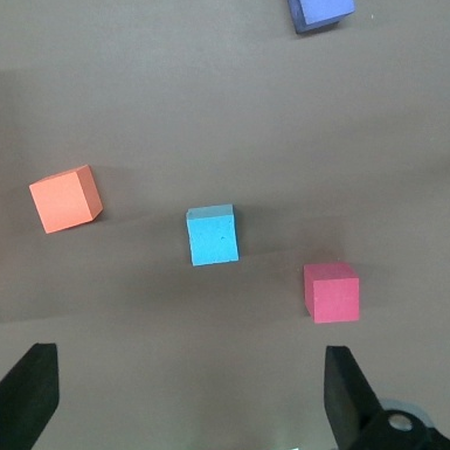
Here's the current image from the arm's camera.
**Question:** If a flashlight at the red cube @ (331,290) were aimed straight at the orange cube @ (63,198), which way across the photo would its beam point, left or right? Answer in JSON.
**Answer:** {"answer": "left"}

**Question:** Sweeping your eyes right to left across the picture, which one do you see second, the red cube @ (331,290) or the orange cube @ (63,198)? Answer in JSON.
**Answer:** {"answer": "the orange cube"}

